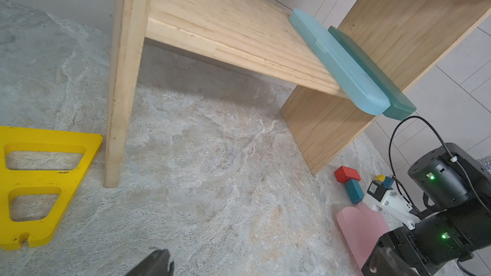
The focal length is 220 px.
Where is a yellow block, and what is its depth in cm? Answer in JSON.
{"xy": [26, 139], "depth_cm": 24.1}
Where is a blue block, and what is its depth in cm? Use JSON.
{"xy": [353, 189], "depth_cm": 51.2}
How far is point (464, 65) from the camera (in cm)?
66.5
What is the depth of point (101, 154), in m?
0.283
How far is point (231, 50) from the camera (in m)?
0.186
